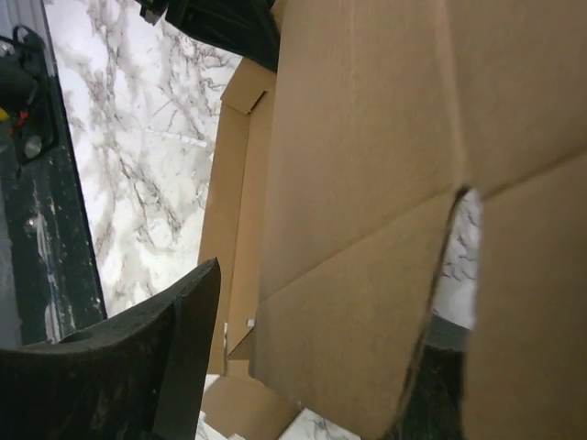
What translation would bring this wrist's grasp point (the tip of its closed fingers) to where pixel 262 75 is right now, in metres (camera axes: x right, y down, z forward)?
(-0.018, -0.128, 0.122)

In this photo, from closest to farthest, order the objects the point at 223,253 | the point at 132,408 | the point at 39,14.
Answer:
1. the point at 132,408
2. the point at 223,253
3. the point at 39,14

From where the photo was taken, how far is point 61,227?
42.9 centimetres

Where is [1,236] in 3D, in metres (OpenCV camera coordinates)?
(-0.384, 0.020, 0.467)

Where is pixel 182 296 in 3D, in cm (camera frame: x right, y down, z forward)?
(-3.2, 2.1, 10.0)

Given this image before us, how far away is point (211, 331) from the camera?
0.131m

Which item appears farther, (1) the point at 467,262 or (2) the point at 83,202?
(2) the point at 83,202

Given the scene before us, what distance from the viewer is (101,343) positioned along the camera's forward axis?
0.065m

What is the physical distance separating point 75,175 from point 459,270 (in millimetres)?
434

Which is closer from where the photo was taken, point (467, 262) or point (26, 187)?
point (467, 262)

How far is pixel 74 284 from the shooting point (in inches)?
15.92

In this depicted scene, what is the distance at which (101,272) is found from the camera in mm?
393

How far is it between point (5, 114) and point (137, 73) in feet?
0.730

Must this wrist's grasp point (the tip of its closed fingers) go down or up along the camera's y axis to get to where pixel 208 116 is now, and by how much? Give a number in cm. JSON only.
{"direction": "up", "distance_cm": 12.7}

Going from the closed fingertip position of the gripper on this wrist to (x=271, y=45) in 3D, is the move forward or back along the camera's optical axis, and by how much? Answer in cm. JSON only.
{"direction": "forward", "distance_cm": 9.7}

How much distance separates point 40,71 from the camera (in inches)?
19.37

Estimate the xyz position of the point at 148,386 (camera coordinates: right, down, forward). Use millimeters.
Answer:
(-31, 34, 74)

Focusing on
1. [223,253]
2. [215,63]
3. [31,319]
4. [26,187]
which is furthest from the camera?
[26,187]

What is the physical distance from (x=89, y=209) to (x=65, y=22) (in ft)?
0.951

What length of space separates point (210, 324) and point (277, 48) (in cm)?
19.7

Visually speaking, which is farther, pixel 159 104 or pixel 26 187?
pixel 26 187

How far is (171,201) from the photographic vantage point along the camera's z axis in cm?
37.3

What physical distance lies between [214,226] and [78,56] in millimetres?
389

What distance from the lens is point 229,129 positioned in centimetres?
28.3

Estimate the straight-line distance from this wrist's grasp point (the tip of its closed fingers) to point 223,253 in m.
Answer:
0.115

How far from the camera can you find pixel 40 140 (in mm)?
462

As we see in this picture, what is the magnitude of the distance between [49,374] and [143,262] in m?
0.349
